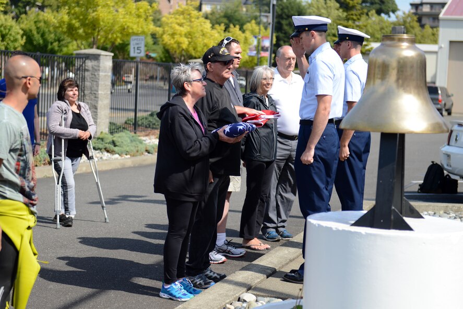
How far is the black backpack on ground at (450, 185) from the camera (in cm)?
1060.2
